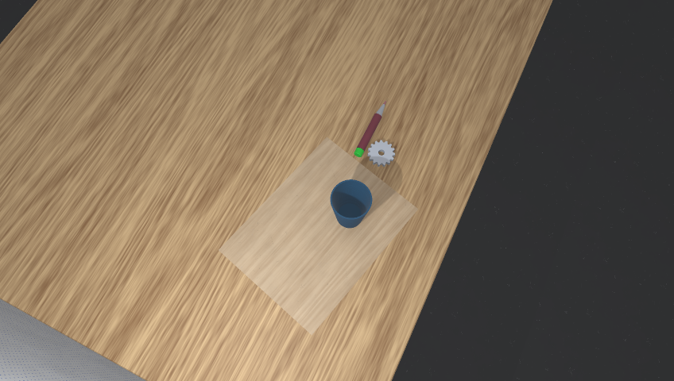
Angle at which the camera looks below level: 71°
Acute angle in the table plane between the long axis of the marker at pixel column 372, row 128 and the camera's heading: 25°
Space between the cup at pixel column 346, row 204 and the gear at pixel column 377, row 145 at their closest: 9.8 centimeters
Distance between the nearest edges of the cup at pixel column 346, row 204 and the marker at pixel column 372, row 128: 10.3 centimeters
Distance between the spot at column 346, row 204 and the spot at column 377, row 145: 15.0 centimeters
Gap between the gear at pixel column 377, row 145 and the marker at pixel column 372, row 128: 0.5 centimeters
